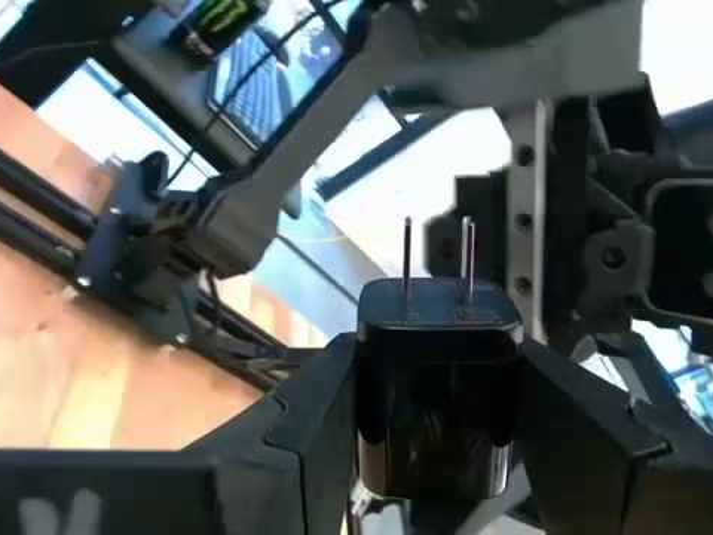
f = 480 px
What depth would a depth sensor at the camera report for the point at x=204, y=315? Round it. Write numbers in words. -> fifty-five centimetres
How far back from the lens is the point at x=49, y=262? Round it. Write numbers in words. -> forty-three centimetres
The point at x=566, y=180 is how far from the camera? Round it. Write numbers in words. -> fifteen centimetres
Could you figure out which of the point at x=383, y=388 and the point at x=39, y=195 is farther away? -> the point at x=39, y=195
